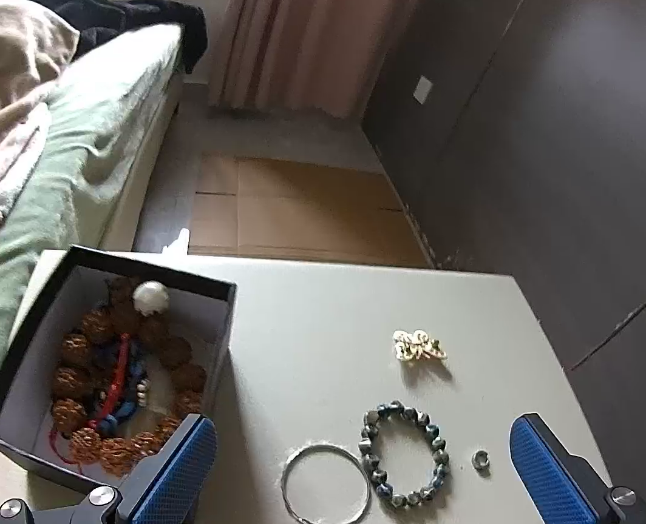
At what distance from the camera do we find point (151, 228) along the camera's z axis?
2.965 feet

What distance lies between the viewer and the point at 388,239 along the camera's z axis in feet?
3.64

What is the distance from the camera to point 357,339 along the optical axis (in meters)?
0.26

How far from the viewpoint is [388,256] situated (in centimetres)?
105.2

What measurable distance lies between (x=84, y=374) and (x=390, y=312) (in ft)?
0.71

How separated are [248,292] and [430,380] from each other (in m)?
0.14

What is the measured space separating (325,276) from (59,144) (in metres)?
0.37

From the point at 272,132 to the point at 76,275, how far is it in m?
1.35

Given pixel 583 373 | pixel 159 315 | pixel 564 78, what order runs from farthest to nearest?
pixel 564 78, pixel 583 373, pixel 159 315

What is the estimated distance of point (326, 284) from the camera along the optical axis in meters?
0.29

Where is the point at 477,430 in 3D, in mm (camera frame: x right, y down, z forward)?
(106, 115, 222)

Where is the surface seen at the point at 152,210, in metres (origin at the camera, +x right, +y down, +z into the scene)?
(-0.472, -0.153, 0.953)

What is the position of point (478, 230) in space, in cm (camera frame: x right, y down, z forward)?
(39.3, -8.9, 89.7)

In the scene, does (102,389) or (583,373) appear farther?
(583,373)

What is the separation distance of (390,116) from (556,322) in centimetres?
105.7

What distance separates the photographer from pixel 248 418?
0.20 m

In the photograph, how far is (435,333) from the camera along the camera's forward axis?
0.913ft

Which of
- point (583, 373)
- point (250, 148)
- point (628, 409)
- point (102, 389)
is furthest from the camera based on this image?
point (250, 148)

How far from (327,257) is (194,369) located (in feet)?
2.64

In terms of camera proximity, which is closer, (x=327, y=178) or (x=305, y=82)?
(x=327, y=178)

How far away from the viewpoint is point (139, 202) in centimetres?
75.8

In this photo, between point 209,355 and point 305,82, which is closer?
point 209,355

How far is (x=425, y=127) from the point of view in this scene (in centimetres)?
115.5
